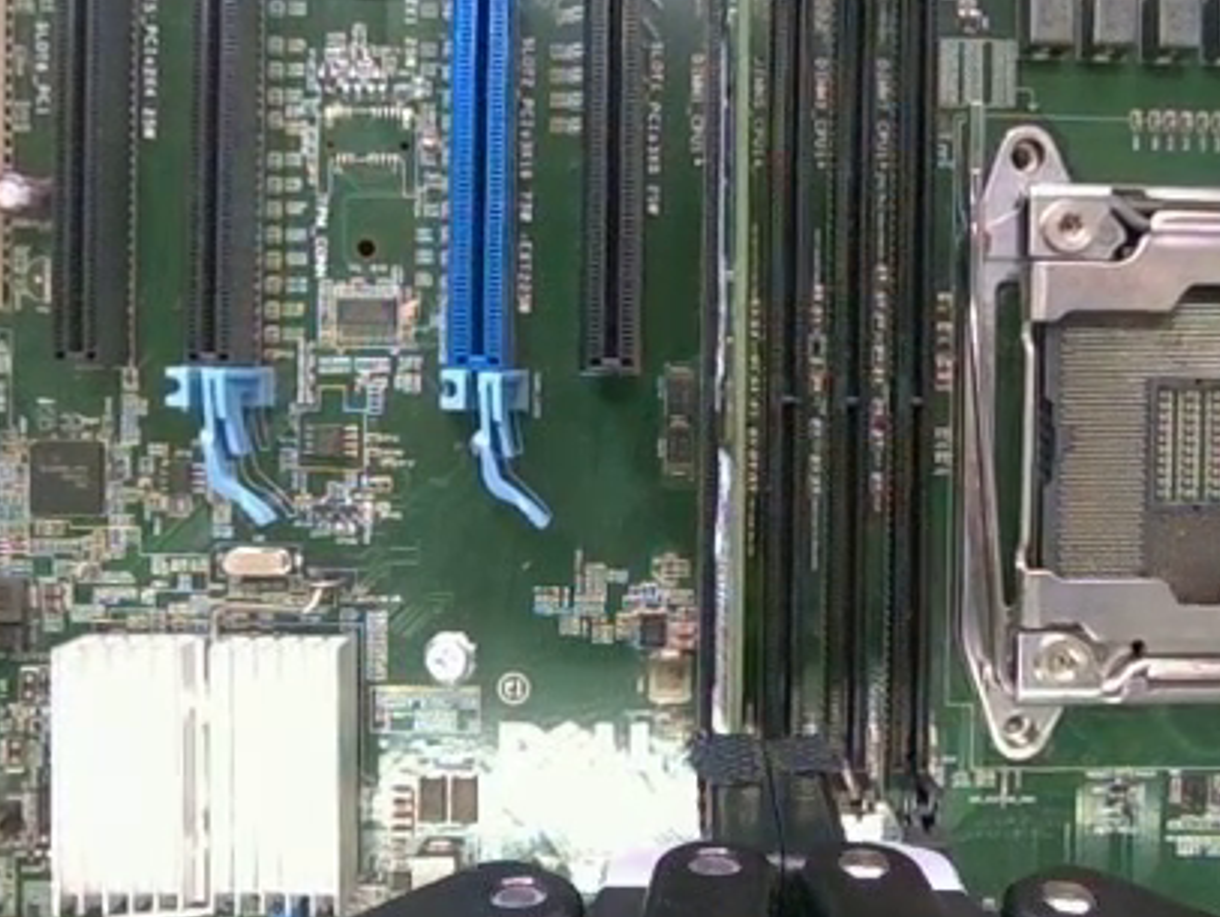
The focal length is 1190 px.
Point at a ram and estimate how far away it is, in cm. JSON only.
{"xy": [725, 302], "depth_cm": 19.1}
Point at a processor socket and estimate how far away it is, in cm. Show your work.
Position in the image: (1197, 446)
Edges: (1209, 190), (1209, 702)
Size in the image = 702 - 190 = 512 px
Actual size: about 8.4 cm
Depth = focal length * actual size / size in the image = 1190 * 8.4 / 512 = 19.5 cm
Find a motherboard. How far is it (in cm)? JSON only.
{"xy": [509, 662], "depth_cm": 19.3}
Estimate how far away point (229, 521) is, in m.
0.191
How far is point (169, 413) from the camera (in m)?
0.190
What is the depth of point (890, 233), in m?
0.193
